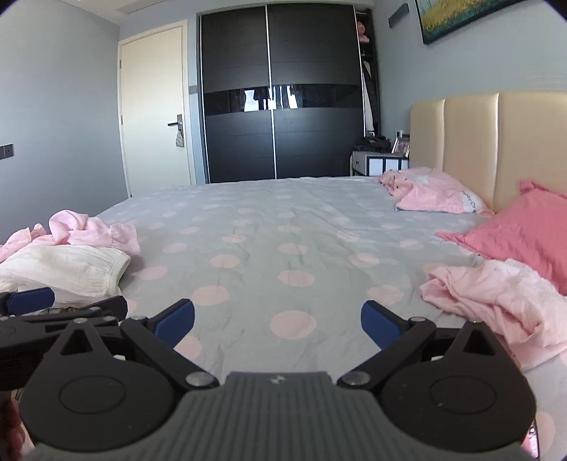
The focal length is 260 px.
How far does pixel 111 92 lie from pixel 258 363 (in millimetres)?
3020

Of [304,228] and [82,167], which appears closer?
[304,228]

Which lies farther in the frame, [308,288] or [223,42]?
[223,42]

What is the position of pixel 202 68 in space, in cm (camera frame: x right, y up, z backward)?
(-79.0, 173.9, -222.4)

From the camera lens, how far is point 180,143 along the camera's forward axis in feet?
8.055

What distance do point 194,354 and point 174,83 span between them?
107.48 inches

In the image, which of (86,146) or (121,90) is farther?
(121,90)

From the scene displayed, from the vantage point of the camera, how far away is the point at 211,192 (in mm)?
1437

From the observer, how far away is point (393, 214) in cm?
93.8

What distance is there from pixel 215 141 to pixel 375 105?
5.510 feet

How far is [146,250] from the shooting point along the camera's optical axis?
0.713m

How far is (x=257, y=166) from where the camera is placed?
2.595 metres

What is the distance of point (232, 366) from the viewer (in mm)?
330

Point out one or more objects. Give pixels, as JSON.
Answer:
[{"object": "deeper pink pillow", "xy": [525, 234]}]

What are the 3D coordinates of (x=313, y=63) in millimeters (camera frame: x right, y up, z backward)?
(335, 1735, -2208)

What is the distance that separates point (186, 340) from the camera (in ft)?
1.225

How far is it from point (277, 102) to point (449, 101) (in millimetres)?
1702

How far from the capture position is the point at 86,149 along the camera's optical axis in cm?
185.2
